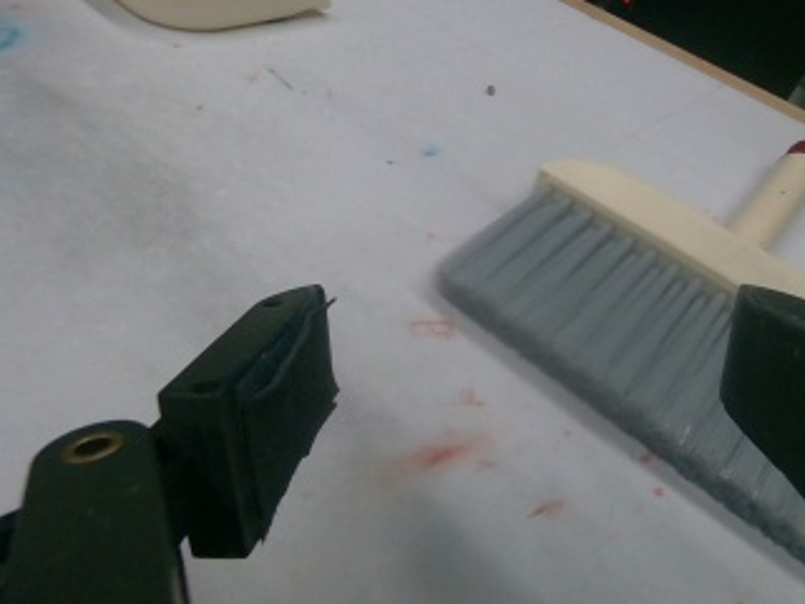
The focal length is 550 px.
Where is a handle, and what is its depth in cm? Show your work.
Position in the image: (768, 210)
Endpoints: (765, 179), (799, 205)
Size in the image = sqrt((799 - 765)**2 + (205 - 179)**2) = 43 px
Real size ~ 1.9 cm
Distance = focal length * real size / size in the image = 550 * 1.9 / 43 = 24.3 cm
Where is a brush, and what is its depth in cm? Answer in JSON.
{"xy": [602, 273], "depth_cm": 19.3}
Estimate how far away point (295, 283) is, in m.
0.18
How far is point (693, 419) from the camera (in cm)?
16.1
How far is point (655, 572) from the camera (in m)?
0.14
